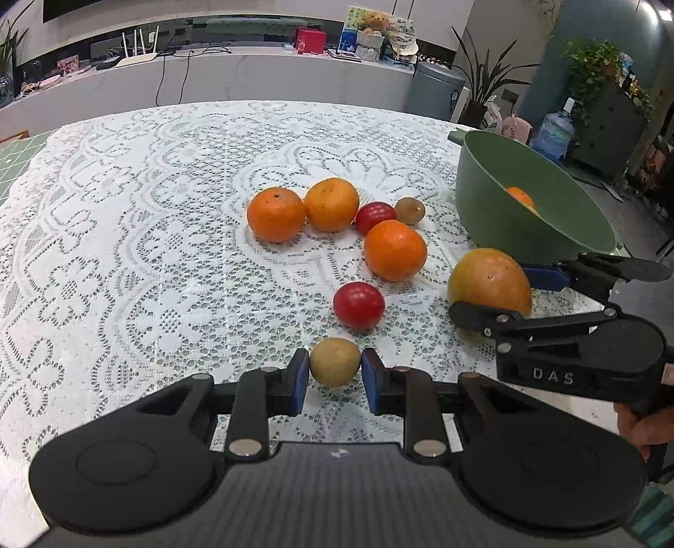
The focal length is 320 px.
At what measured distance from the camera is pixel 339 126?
1.359 feet

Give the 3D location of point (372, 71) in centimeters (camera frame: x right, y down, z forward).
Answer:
(17.1, -105.4, 131.8)

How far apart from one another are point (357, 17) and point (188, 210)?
168.5 cm

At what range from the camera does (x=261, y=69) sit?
1184mm

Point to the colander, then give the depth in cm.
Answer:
(506,219), 22.5 cm

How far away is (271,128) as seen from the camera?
37.5 cm

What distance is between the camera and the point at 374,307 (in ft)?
0.639

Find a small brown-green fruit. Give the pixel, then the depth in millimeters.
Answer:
[335, 361], 150 millimeters

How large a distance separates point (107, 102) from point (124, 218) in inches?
56.92

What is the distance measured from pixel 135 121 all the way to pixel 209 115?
0.121m

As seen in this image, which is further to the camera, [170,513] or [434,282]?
[434,282]

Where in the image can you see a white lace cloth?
(127, 210)

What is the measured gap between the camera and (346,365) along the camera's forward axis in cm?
15.1

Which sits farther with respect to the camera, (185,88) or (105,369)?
(185,88)

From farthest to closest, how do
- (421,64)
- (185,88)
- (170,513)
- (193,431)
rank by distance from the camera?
(421,64) → (185,88) → (193,431) → (170,513)

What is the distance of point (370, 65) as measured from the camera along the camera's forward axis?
1.287 meters

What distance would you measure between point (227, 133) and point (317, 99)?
1259 mm

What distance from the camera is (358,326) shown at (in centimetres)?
19.6

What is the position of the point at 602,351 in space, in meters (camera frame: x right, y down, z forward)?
(0.115, 0.030, 0.098)

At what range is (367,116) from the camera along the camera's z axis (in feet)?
1.521
